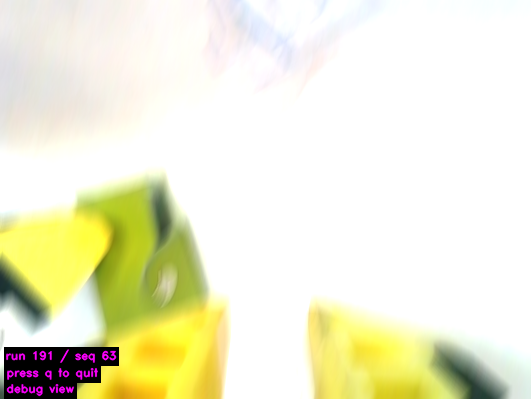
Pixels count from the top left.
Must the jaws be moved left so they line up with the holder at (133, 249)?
yes
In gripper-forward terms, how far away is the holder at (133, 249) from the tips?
0.076 m
